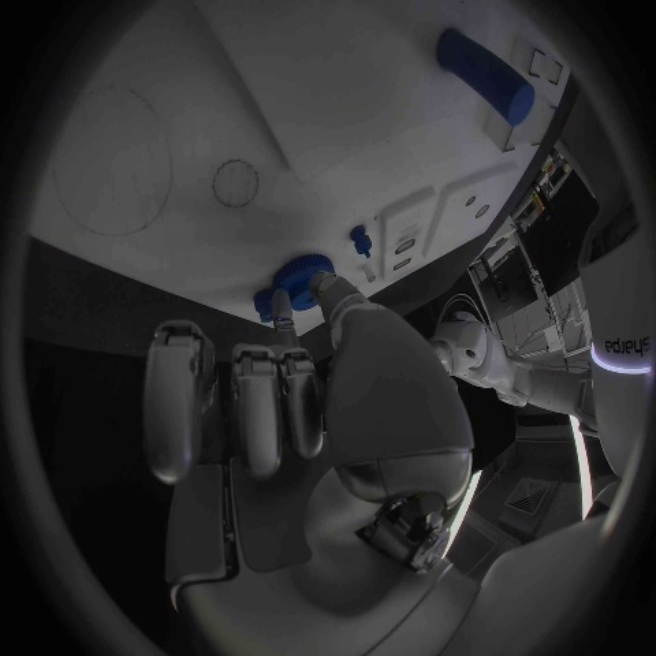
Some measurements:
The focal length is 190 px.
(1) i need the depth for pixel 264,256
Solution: About 12.8cm.
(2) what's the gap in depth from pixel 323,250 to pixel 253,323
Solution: About 5.9cm further away.
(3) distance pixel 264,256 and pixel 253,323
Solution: The distance is about 9.8cm.
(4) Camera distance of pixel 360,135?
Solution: I'd estimate 6.6cm.
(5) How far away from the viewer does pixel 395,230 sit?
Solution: Looks like 14.8cm.
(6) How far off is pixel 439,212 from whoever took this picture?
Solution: Somewhere near 14.9cm.
